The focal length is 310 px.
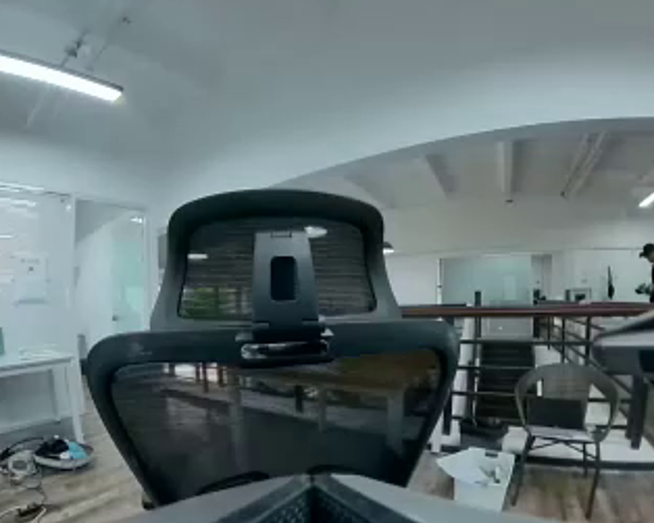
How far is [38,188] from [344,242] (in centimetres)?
373.0

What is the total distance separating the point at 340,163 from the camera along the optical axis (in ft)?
8.163

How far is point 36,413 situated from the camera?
211.9cm

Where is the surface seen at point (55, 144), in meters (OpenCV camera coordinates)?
(-2.908, -1.401, 2.713)

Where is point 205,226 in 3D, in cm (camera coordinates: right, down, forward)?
(-15.8, -4.9, 39.5)

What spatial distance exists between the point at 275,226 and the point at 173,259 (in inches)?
5.60

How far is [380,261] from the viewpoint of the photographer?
1.485 feet

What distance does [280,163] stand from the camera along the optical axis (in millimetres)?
2812

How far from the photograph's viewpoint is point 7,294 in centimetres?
214.8

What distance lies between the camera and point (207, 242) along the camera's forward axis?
1.293 ft

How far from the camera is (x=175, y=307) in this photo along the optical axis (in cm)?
37.8

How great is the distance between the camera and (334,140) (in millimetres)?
2535

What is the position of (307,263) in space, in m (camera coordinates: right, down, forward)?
(-0.020, 0.002, 0.327)

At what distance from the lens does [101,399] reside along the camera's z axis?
31.6cm
